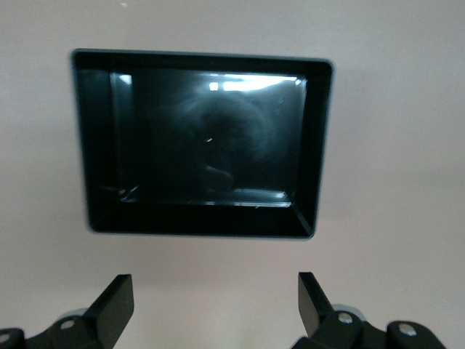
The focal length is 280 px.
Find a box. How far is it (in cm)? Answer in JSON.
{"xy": [320, 145], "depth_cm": 38.3}
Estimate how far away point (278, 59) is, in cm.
34.0
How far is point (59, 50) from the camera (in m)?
0.423
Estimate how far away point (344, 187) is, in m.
0.480
